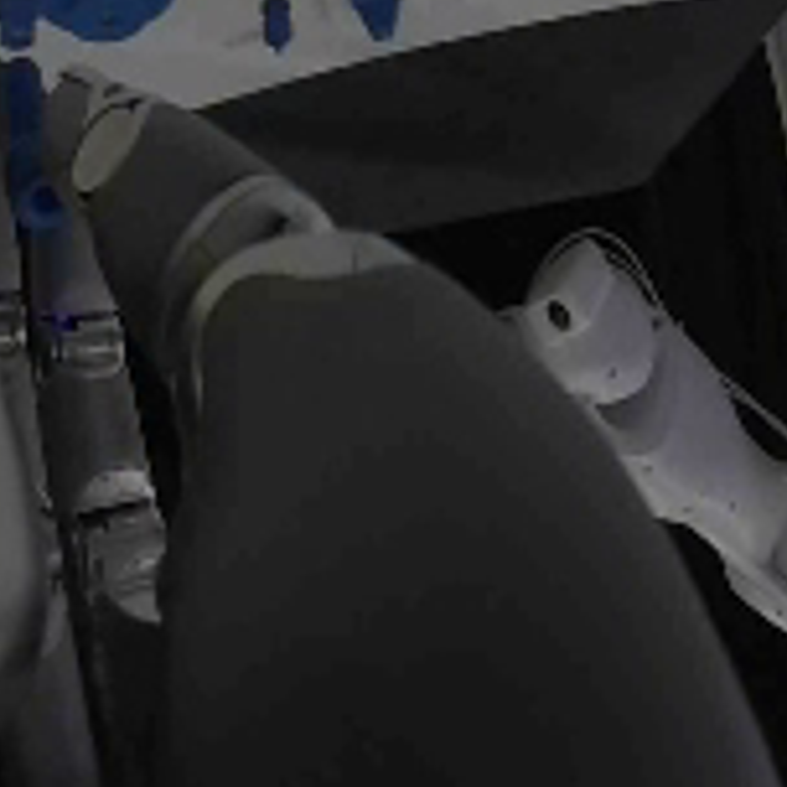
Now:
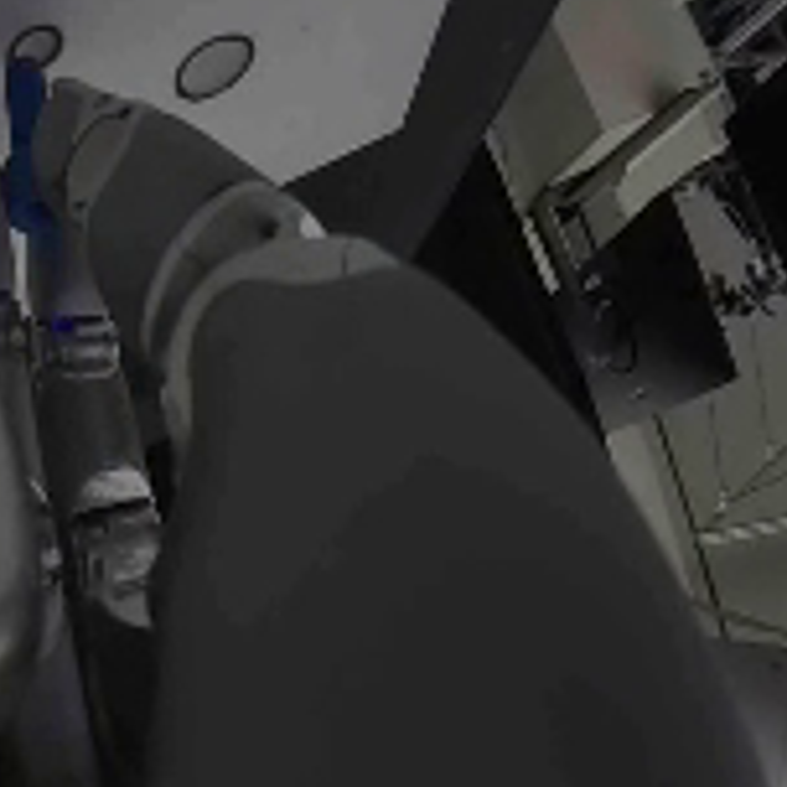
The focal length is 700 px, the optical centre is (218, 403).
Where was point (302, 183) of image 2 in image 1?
[646, 10]
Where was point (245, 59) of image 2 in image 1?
out of view
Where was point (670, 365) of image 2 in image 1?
out of view
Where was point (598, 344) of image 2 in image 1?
out of view
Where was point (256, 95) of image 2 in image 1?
out of view
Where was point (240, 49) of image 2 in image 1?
out of view
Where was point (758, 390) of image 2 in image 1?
out of view
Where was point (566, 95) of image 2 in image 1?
out of view
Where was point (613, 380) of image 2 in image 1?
out of view
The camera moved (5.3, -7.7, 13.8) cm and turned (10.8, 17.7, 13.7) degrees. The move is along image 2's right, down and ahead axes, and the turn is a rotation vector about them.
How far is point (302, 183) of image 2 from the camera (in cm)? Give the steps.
Match in image 1: (646, 10)
Lens distortion: too large to triangulate
Depth ≈ 28.1 cm
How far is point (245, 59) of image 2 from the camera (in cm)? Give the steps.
Match in image 1: out of view, so can't triangulate
Depth ≈ 17.5 cm
